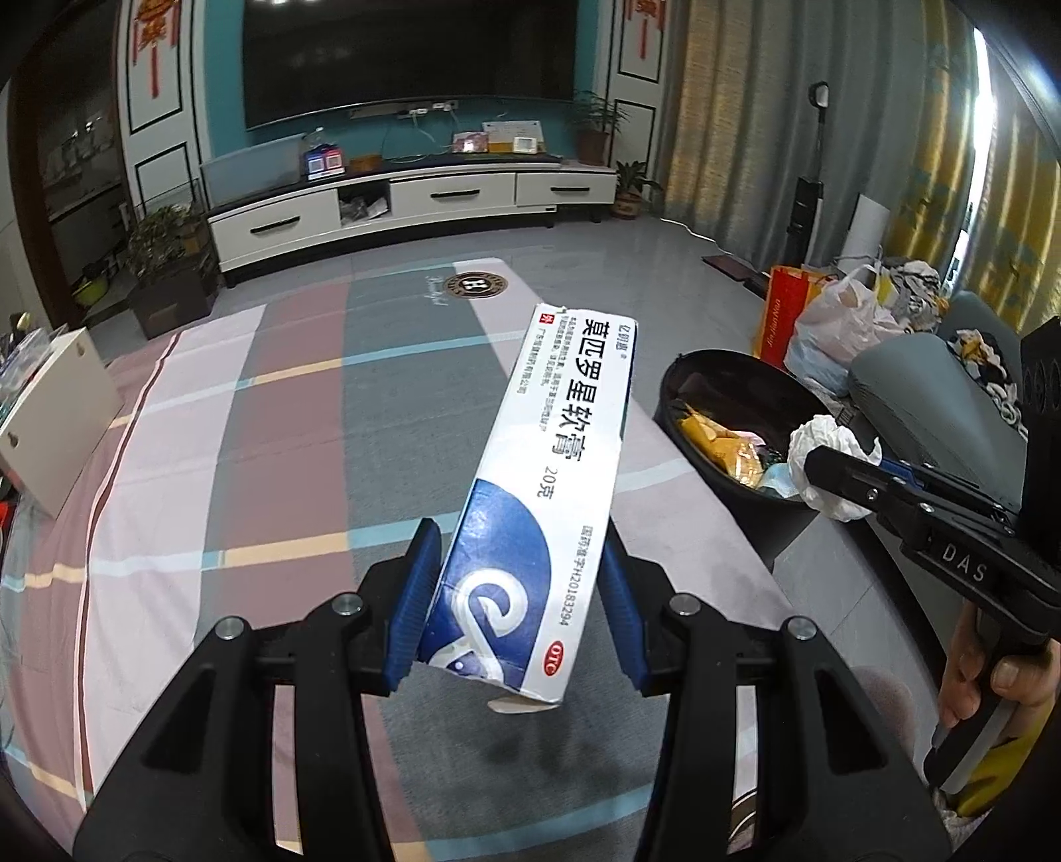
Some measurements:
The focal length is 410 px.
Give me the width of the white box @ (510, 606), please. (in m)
0.040 m
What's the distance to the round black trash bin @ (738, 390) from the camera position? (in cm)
44.2 cm
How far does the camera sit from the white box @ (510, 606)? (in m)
0.097 m
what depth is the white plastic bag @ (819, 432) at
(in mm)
148 mm
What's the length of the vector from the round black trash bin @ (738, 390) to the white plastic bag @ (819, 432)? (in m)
0.327 m
